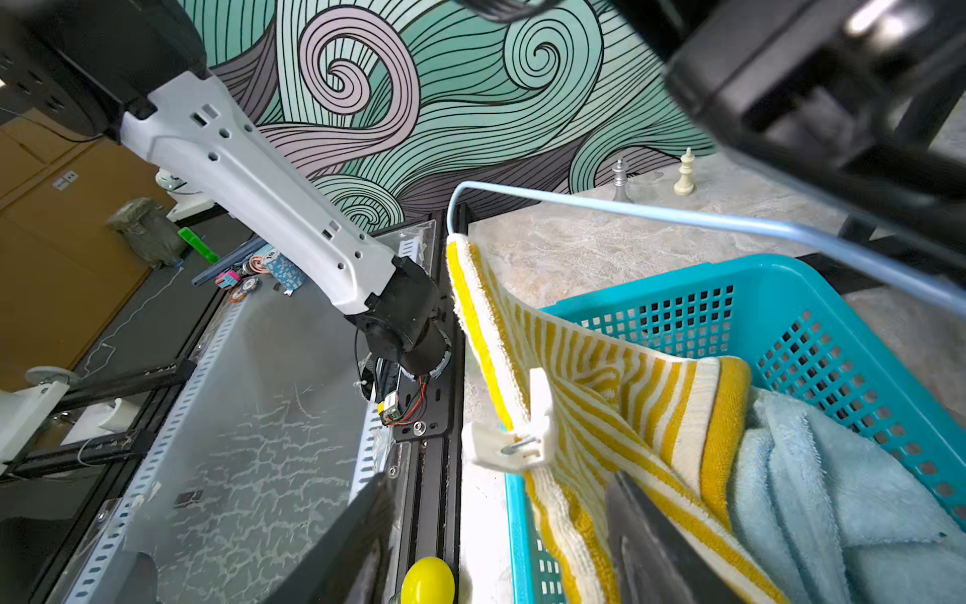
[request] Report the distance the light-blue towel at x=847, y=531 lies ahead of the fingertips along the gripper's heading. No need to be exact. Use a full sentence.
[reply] To be level with the light-blue towel at x=847, y=531, the gripper must still advance 51 mm.
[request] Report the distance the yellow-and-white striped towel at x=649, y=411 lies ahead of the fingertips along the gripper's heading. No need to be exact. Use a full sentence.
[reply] To be level with the yellow-and-white striped towel at x=649, y=411, the gripper must still advance 144 mm.
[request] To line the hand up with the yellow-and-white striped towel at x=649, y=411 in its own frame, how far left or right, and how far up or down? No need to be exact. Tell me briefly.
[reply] The gripper should go 124 mm right and 109 mm down.
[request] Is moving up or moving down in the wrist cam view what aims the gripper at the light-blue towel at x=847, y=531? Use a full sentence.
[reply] In the wrist camera frame, the gripper points at the light-blue towel at x=847, y=531 by going down.
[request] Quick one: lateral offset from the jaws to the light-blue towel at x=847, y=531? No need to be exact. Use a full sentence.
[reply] To line the gripper up with the light-blue towel at x=847, y=531, it needs to move 193 mm right.
